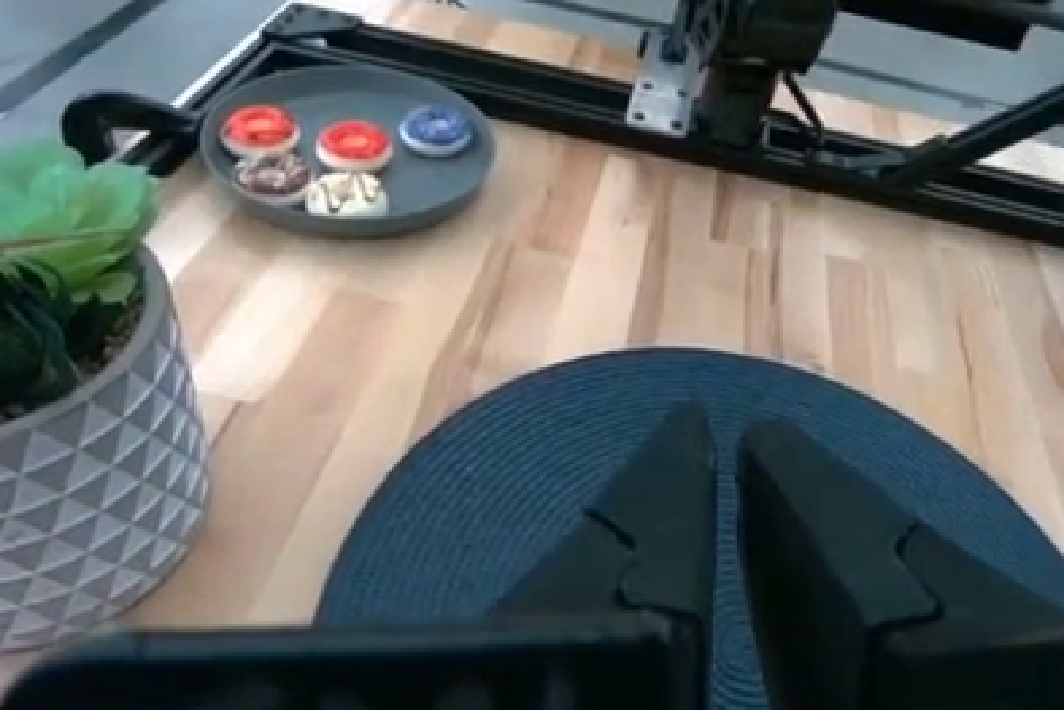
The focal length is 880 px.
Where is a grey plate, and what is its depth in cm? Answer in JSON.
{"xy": [328, 95], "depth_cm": 66.4}
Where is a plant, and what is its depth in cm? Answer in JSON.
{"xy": [20, 193], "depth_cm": 31.3}
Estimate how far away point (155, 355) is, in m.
0.314
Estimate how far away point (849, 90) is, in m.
2.723
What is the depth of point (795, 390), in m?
0.525
